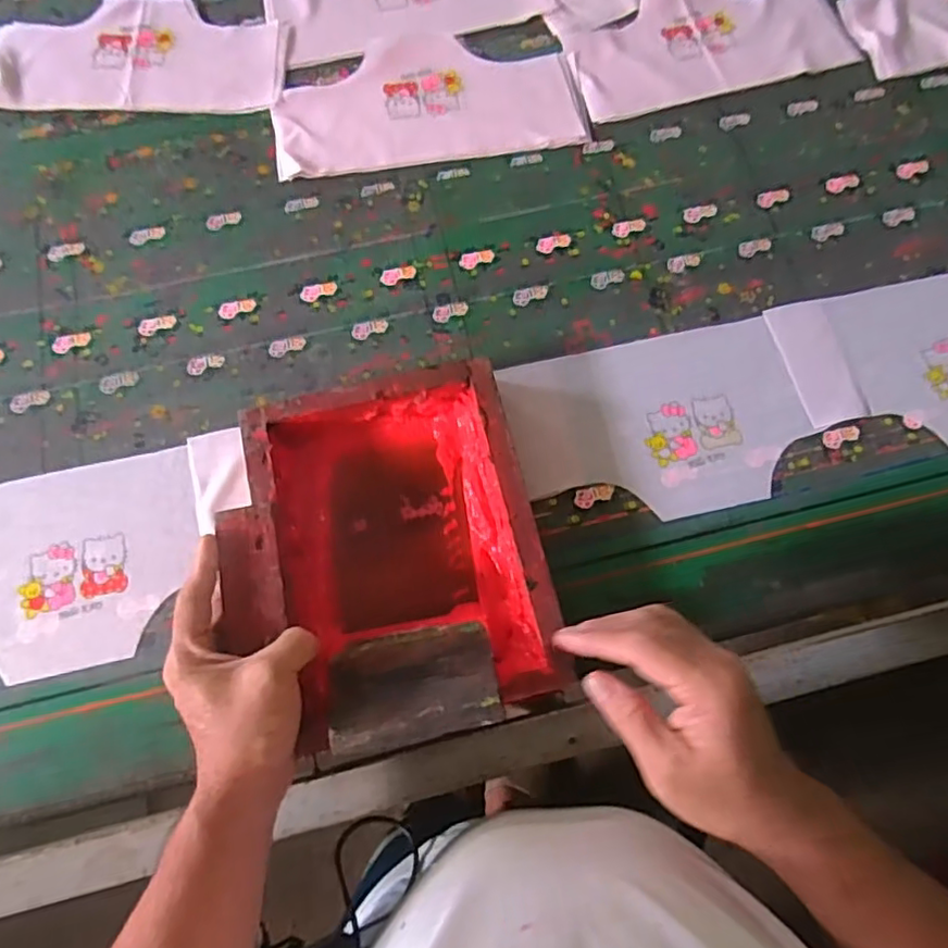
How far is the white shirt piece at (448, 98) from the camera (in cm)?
67.4
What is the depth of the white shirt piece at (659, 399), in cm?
56.4
